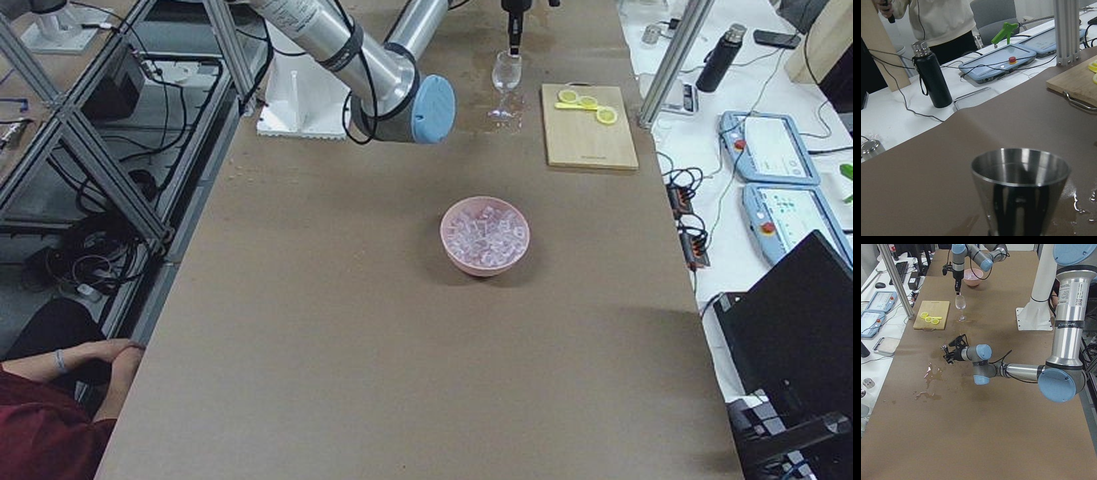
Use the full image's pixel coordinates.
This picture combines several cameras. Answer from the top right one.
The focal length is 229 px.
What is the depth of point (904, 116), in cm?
81.5
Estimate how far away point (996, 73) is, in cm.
89.1
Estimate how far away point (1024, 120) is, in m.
0.477
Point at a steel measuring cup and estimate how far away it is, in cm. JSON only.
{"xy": [1021, 197], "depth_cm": 16.5}
